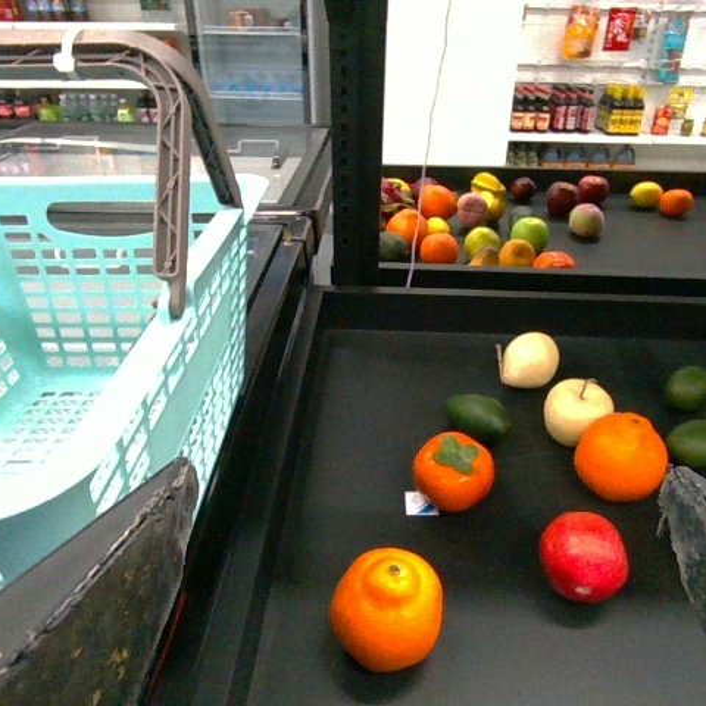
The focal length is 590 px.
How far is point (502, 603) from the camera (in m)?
0.542
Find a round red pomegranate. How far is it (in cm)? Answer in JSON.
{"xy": [583, 556], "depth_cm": 51.7}
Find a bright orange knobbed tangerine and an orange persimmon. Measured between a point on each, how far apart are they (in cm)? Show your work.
Bright orange knobbed tangerine: pixel (386, 609), depth ~ 45.2 cm
Orange persimmon: pixel (453, 471), depth ~ 61.3 cm
Offset across the image ~ 10.6 cm
Depth offset = 61.3 - 45.2 = 16.1 cm
Total distance = sqrt(offset across the image**2 + depth offset**2) = sqrt(10.6**2 + 16.1**2) = 19.3 cm
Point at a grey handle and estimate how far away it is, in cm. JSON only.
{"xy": [172, 177], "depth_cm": 26.5}
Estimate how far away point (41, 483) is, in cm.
19.0
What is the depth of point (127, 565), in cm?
7.7
